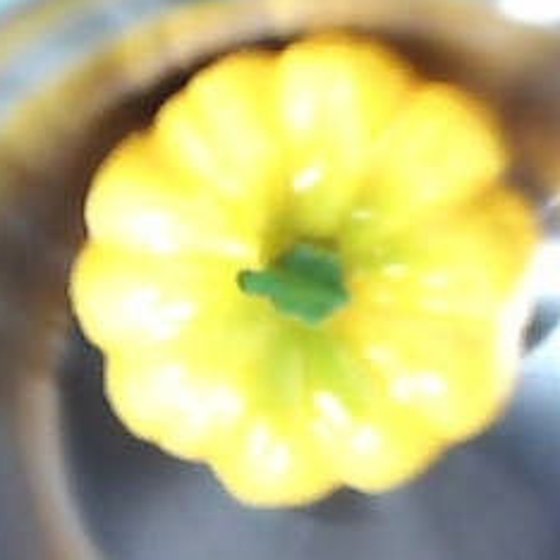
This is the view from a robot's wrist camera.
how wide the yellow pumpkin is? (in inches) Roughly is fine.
Roughly 3 inches.

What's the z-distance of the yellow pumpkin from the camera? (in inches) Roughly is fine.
Roughly 7 inches.

